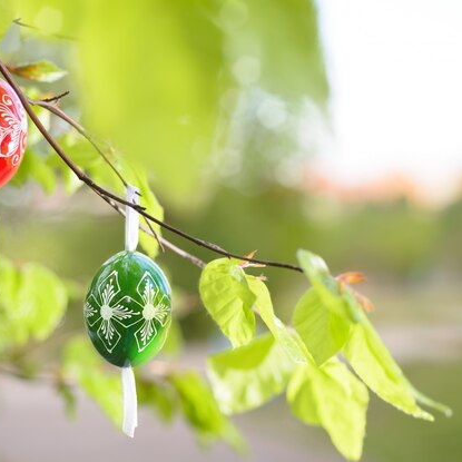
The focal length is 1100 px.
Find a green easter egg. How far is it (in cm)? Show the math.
Location: (128, 308)
Edge pixels: (125, 365), (131, 252)
Size in the image = √((131 - 125)² + (365 - 252)²) = 113 px
Real size ≈ 5.8 cm
Depth = focal length × real size / size in the image = 1100 × 5.8 / 113 = 56.5 cm
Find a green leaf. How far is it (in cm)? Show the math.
Location: (381, 370)
Edge pixels: (352, 330), (426, 420)
Size in the image = √((426 - 352)² + (420 - 330)²) = 117 px
Real size ≈ 5.3 cm
Depth = focal length × real size / size in the image = 1100 × 5.3 / 117 = 49.8 cm
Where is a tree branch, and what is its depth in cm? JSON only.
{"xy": [84, 176], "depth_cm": 47.8}
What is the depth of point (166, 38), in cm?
28.7
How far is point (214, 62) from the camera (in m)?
0.289
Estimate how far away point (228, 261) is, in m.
0.504
